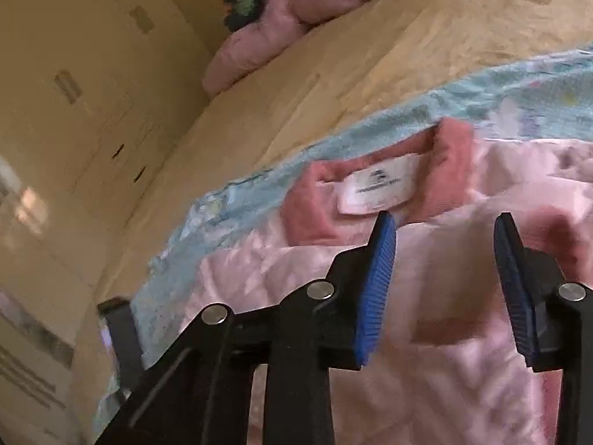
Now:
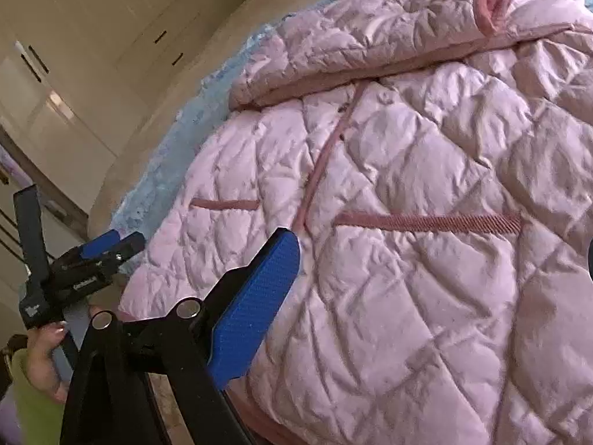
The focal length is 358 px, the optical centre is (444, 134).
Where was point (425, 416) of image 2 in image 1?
out of view
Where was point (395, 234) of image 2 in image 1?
out of view
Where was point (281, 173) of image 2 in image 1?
out of view
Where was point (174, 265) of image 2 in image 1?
out of view
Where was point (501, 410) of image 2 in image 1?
out of view
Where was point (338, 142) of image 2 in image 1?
out of view
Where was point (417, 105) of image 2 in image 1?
out of view
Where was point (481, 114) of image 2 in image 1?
out of view
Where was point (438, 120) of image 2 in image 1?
out of view
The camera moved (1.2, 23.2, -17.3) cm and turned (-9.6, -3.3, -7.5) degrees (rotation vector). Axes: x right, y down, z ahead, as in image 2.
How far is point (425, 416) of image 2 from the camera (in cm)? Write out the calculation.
Match in image 1: out of view, so can't triangulate
Depth ≈ 13.6 cm
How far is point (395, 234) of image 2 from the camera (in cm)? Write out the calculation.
Match in image 1: out of view, so can't triangulate
Depth ≈ 22.2 cm
